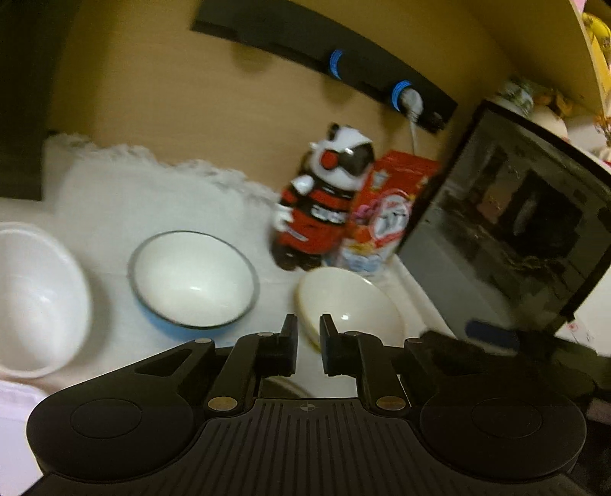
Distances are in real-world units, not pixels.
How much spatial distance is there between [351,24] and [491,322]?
530 millimetres

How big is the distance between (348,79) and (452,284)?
0.395m

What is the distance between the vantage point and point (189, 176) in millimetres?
409

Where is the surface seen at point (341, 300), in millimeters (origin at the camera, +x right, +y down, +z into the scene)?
(50, 72, 410)

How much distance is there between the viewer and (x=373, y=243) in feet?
1.488

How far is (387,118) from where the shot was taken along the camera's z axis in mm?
482

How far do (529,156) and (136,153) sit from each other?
0.628m

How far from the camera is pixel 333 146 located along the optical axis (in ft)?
1.203

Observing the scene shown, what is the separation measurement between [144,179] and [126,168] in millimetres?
35

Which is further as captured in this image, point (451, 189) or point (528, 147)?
point (451, 189)

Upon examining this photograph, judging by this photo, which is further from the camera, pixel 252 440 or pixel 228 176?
pixel 228 176

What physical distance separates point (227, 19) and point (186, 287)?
369 mm

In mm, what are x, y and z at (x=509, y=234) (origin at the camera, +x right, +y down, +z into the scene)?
(347, -27, 403)

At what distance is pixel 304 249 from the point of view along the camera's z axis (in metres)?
0.449

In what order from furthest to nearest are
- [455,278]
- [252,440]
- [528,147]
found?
[455,278]
[528,147]
[252,440]

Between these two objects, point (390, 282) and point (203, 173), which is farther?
point (390, 282)

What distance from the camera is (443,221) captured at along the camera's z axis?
54.9 cm

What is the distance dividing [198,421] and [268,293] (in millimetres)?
361

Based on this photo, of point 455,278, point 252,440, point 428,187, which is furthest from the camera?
point 428,187

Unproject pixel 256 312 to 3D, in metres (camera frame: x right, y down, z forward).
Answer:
(-0.066, 0.083, 0.375)

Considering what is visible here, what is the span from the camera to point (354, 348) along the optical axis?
10.3 cm

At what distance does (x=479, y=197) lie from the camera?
45.8cm

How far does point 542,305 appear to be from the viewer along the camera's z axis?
1.071 feet
